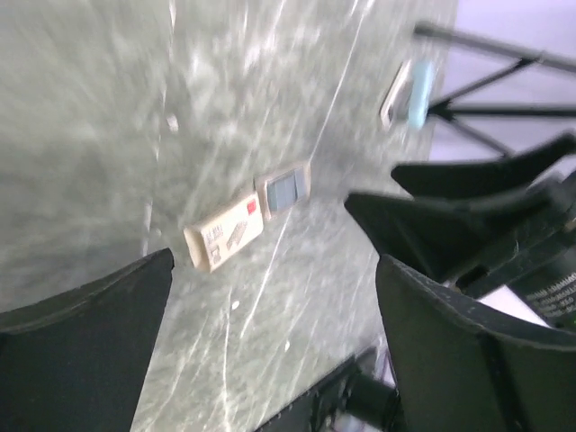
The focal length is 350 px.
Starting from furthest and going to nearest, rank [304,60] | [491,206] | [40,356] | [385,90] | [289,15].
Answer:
1. [385,90]
2. [304,60]
3. [289,15]
4. [491,206]
5. [40,356]

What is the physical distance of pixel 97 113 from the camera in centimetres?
16.1

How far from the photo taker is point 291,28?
26.4 centimetres

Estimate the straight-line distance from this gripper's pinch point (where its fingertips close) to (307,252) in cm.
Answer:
20.1

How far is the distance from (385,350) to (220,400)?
1.498 ft

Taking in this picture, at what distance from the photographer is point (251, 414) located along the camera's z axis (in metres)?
0.32

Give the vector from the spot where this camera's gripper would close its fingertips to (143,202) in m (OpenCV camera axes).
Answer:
(-0.071, -0.026, 0.040)

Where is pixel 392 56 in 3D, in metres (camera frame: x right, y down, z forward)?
(0.132, -0.202, 0.437)

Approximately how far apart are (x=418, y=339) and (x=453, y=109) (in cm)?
53.0

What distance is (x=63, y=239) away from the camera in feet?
0.52

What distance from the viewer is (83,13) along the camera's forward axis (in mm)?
148

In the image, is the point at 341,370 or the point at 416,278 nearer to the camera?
the point at 416,278

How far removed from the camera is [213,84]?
0.21 metres

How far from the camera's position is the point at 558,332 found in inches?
2.80

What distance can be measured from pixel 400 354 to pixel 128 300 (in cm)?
8.9

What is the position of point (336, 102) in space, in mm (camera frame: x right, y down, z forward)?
(48, -112, 340)

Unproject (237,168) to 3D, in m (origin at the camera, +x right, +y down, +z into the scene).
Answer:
(-0.034, -0.034, 0.244)

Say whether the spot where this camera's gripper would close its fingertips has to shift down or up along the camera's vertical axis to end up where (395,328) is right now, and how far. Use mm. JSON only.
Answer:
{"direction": "down", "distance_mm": 20}

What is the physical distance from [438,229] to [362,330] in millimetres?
369

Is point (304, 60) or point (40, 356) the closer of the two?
point (40, 356)

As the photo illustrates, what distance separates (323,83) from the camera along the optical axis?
315 millimetres

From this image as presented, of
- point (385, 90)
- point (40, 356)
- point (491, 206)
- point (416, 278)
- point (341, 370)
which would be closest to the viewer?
point (40, 356)

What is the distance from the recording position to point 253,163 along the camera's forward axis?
257 mm

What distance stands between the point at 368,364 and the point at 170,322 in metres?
0.43

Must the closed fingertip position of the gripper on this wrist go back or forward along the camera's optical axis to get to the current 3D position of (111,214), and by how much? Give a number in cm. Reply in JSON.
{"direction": "forward", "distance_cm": 2.6}

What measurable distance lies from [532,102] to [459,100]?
7.69 inches

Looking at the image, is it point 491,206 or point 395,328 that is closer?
point 395,328
